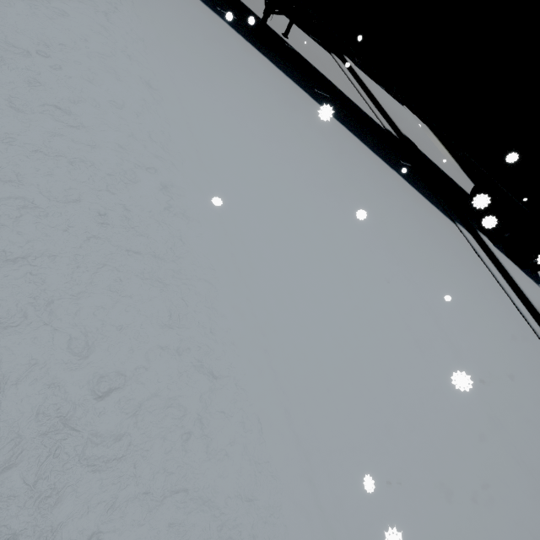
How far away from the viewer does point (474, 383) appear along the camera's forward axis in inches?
184

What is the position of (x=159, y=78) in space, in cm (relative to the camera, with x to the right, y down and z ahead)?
(-192, -333, 470)

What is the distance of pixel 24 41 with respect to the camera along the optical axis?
11.4 ft

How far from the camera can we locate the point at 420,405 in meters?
3.79

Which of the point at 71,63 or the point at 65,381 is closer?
the point at 65,381

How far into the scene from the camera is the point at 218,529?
6.59 ft

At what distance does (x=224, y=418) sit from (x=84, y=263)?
189cm

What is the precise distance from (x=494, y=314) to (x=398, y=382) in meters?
4.59

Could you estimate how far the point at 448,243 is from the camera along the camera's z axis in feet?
24.3

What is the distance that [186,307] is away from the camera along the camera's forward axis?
2750 mm

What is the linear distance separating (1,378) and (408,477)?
403 centimetres

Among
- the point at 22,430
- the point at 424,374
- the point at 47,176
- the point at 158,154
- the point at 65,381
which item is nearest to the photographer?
the point at 22,430

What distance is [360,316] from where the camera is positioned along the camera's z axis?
13.5ft

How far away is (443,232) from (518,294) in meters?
2.79

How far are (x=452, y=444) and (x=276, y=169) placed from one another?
5.09 m

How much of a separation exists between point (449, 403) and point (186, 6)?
34.1 feet

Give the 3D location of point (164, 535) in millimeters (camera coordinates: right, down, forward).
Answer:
(-717, 1810, 1842)

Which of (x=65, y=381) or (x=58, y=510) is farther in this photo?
(x=65, y=381)

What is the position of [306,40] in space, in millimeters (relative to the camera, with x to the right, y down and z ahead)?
(1510, -9460, 11109)

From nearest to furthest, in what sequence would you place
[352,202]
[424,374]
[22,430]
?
[22,430], [424,374], [352,202]

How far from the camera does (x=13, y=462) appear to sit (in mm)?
1686

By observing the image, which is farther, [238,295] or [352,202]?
[352,202]

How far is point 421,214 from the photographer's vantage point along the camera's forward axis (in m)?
7.50
